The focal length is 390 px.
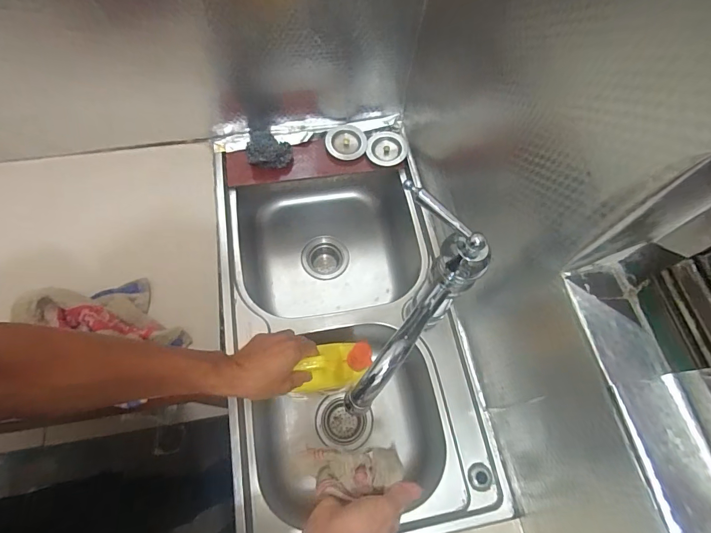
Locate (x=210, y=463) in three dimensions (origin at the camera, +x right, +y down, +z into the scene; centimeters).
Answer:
(-48.2, 65.3, 129.4)

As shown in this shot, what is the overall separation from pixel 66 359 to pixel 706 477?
1.927ft

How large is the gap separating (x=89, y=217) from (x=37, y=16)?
35.2cm

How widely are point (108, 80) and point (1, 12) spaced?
0.493ft

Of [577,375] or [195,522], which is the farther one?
[195,522]

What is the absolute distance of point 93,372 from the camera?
1.290ft

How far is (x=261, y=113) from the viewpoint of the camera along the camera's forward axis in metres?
0.82

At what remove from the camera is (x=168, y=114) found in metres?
0.77

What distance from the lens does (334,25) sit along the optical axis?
0.66 meters

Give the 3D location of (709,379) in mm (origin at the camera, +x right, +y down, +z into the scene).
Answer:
(296, 94, 327)

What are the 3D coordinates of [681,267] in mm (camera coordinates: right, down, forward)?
(322, 1, 386)

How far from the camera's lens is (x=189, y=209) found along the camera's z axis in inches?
32.08

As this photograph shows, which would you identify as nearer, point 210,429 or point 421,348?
point 421,348

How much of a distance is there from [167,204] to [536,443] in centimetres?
82.4

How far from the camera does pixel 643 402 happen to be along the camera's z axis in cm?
35.0

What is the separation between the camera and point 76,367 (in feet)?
1.26

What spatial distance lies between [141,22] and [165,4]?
0.05 meters

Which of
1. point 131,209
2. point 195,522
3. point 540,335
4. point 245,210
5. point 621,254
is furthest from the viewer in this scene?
point 195,522

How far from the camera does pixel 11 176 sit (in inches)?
31.56

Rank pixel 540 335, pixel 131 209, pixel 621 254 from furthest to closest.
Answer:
1. pixel 131 209
2. pixel 540 335
3. pixel 621 254

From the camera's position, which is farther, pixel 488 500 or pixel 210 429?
pixel 210 429

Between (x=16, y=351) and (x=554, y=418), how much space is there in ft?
2.38

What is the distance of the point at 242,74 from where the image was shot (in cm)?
72.5
